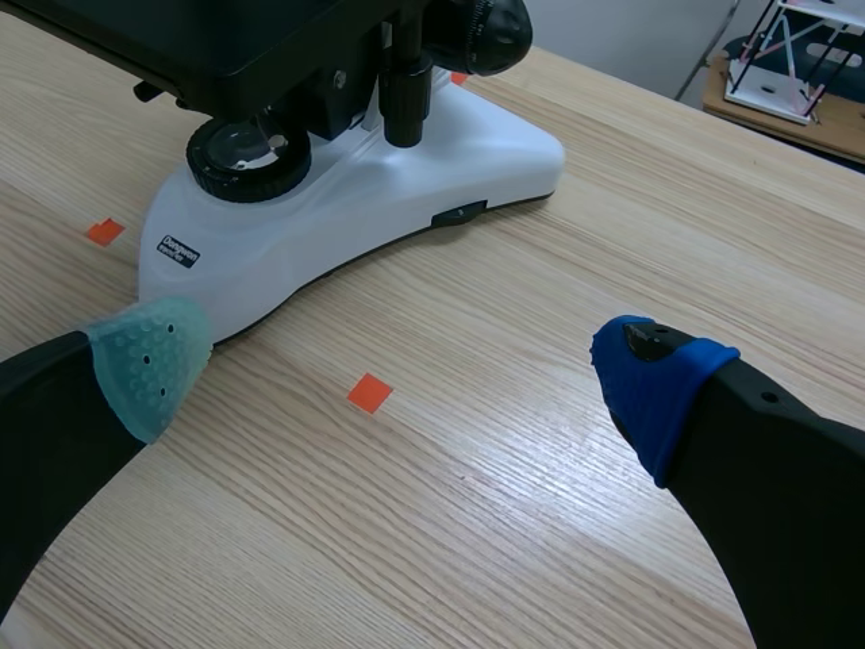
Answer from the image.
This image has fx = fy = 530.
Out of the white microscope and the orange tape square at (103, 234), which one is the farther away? That's the orange tape square.
